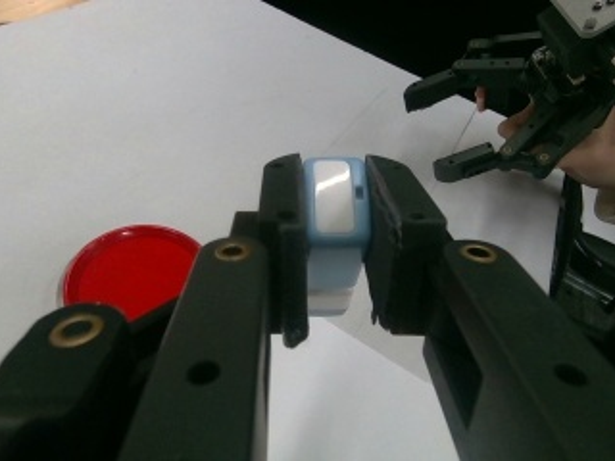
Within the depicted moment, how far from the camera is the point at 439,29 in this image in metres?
0.625

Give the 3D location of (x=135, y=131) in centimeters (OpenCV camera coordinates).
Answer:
(-13.2, -7.6, 31.7)

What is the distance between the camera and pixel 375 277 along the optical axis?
99 mm

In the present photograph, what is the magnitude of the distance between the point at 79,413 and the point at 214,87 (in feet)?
1.234

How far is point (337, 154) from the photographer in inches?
14.10

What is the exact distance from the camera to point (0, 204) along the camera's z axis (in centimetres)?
24.4

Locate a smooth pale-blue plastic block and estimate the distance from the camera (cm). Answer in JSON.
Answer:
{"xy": [335, 225], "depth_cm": 10.2}

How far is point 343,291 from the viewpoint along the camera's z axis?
0.121m

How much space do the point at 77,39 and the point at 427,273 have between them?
43.3 centimetres

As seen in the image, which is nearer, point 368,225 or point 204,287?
point 204,287

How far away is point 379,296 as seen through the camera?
0.314ft

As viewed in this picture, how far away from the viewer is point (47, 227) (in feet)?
0.789

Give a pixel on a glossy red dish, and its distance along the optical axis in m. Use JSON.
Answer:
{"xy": [129, 267], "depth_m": 0.220}

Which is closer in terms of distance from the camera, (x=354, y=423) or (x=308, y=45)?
(x=354, y=423)

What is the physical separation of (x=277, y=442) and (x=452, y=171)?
0.662 ft

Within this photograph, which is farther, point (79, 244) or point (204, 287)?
point (79, 244)

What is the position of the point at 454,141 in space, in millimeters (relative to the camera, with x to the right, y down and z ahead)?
(146, -89, 415)

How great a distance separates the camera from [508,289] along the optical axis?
69 mm
